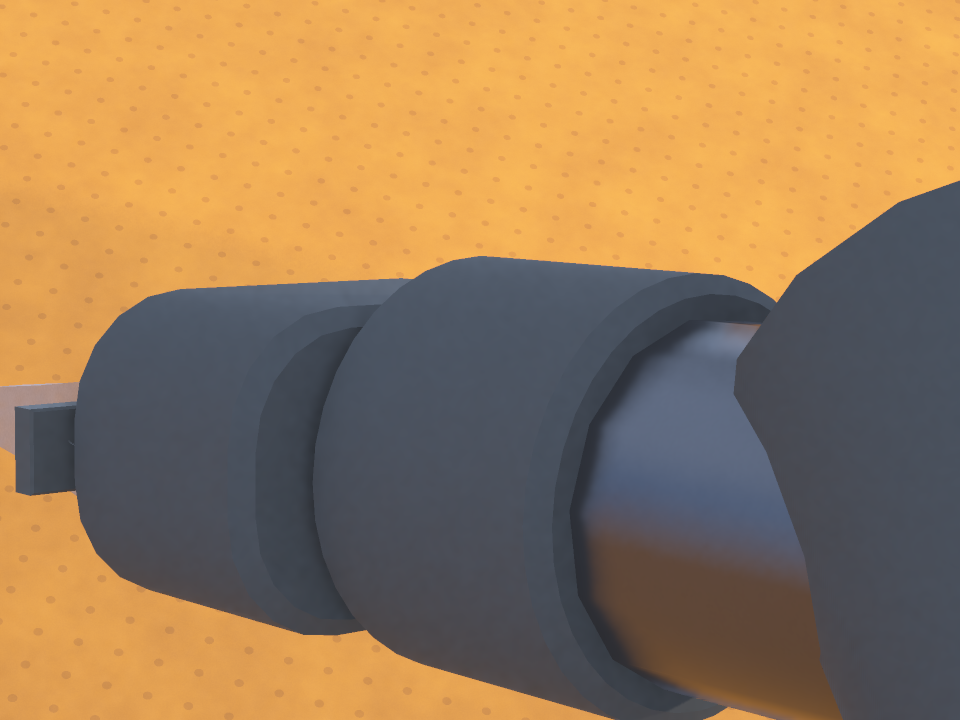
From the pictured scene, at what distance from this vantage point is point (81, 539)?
5.259ft

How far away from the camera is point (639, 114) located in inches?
79.60

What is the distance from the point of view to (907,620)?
281 millimetres

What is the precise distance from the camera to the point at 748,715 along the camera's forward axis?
160.6cm

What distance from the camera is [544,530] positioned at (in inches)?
13.25

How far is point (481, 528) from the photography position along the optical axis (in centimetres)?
34.4

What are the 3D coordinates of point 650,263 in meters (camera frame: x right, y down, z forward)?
(0.139, -0.079, 1.896)

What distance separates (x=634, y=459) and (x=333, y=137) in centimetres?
161.6

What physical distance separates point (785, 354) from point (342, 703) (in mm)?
1270

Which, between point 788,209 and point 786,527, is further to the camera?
point 788,209

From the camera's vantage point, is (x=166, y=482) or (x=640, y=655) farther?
(x=166, y=482)

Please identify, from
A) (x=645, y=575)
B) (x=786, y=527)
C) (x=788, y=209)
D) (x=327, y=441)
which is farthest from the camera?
(x=788, y=209)

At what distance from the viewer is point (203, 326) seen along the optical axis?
389 millimetres

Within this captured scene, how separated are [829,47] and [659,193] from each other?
28.8 cm

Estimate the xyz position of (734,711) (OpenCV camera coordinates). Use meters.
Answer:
(0.176, 0.243, 1.607)

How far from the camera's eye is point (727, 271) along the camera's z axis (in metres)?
1.907

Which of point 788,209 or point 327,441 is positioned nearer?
point 327,441

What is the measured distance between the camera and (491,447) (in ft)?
1.126

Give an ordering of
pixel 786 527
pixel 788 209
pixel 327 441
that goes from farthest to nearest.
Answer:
pixel 788 209
pixel 327 441
pixel 786 527

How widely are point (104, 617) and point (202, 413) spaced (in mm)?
1216

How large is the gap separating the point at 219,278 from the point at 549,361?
1469mm

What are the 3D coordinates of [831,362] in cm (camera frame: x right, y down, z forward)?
(4.5, 0.0, 30.0)

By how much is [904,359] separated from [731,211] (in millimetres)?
1678
